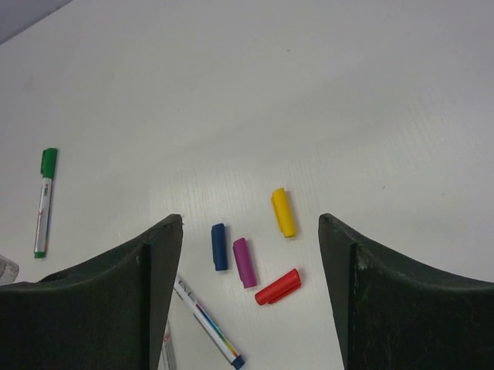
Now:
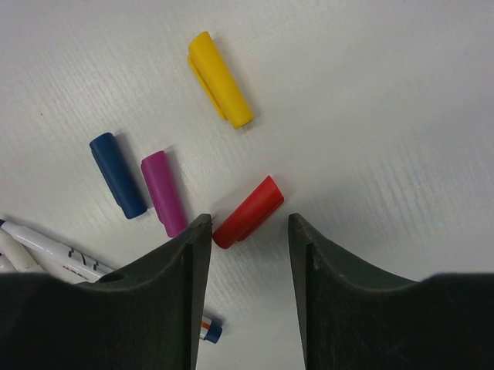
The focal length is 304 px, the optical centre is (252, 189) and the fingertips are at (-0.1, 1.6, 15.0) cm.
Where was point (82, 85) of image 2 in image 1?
[219, 198]
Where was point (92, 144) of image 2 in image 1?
[212, 227]
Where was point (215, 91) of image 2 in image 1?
[279, 216]
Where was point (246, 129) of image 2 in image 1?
[291, 240]
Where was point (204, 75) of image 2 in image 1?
[276, 207]
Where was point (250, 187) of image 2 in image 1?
[285, 273]
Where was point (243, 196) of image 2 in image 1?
[280, 277]
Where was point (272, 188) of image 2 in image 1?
[295, 276]
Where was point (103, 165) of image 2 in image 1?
[214, 238]
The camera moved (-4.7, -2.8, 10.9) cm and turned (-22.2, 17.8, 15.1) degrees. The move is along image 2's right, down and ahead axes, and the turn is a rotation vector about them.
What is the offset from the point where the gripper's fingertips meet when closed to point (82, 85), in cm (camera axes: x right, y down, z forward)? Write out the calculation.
In image 1: (219, 198)
Lens distortion: small, but the parallax is too slight for a reliable depth
Estimated depth ≈ 14.2 cm
Right of the camera = (x − centre x) × depth ÷ focal length = (82 − 252) × 14.2 ÷ 304 = -7.9 cm
Down from the camera = (y − centre y) × depth ÷ focal length = (85 − 189) × 14.2 ÷ 304 = -4.9 cm
Offset = (right, down, depth) − fingertips = (-7.9, -4.9, 14.2) − (-0.1, 1.6, 15.0) = (-7.8, -6.5, -0.8) cm
Is that point where the fingertips would close? no
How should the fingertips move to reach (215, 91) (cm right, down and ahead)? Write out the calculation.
In image 1: (279, 216)
Lens distortion: small
Without the rotation = (279, 216) rotated by (22.2, -17.8, -15.1) degrees = (172, 100)
Parallax in x = 172 − 215 = -43 px
Pixels from centre = 172 − 252 = -80 px
Depth = (focal length × move right − pixels from centre × move ahead) ÷ parallax = (304 × (-4.7) − (-80) × 10.9) ÷ (-43) = (-1428.8 − (-872)) ÷ (-43) = -556.8 ÷ (-43) = 12.9 cm
Right of the camera = (x − centre x) × depth ÷ focal length = (215 − 252) × 12.9 ÷ 304 = -1.6 cm
Down from the camera = (y − centre y) × depth ÷ focal length = (91 − 189) × 12.9 ÷ 304 = -4.2 cm
Offset = (right, down, depth) − fingertips = (-1.6, -4.2, 12.9) − (-0.1, 1.6, 15.0) = (-1.5, -5.8, -2.1) cm
Is that point where the fingertips would close? no
